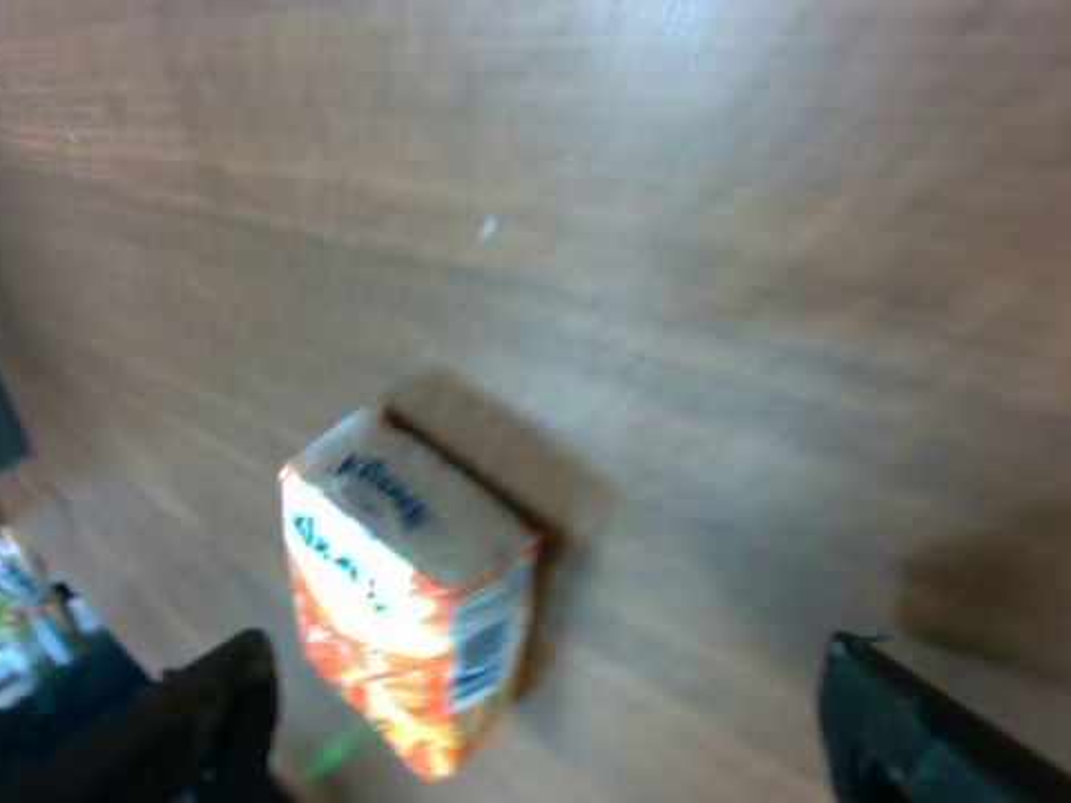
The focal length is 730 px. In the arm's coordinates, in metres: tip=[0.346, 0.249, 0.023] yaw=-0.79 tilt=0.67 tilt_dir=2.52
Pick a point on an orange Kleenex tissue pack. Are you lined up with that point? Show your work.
Orange Kleenex tissue pack: at (409, 547)
Spot straight below the gripper: (676, 532)
Offset right in the picture ~ -0.040 m
Offset up in the picture ~ -0.011 m
Picture right, in the arm's axes = (cos(yaw), sin(yaw)) = (cos(-0.79), sin(-0.79)) = (0.704, -0.710)
Picture up, in the arm's axes = (-sin(yaw), cos(yaw)) = (0.710, 0.704)
Move = offset right * picture right + offset up * picture up = -0.040 * (0.704, -0.710) + (-0.011) * (0.710, 0.704) = (-0.036, 0.021) m
Target = tip + move = (0.346, 0.249) + (-0.036, 0.021) = (0.310, 0.270) m
Length of the move = sqrt((-0.036)**2 + 0.021**2) = 0.042 m
Lined up (within 0.02 m)? 0.042 >= 0.02, so no
